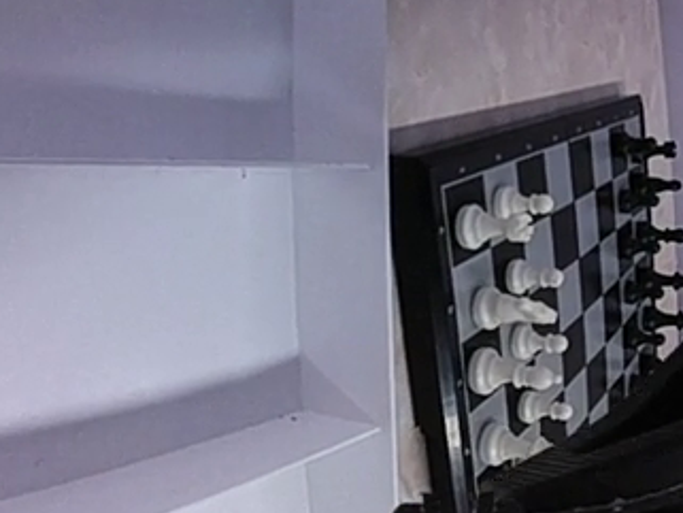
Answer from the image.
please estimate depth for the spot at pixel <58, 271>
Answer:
Approximately 178 millimetres
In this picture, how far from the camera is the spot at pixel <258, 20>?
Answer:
Approximately 225 millimetres
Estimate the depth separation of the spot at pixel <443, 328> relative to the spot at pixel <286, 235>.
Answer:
Approximately 49 millimetres
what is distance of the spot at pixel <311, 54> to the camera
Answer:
Approximately 233 millimetres
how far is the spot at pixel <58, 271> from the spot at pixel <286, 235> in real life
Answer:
Approximately 82 millimetres
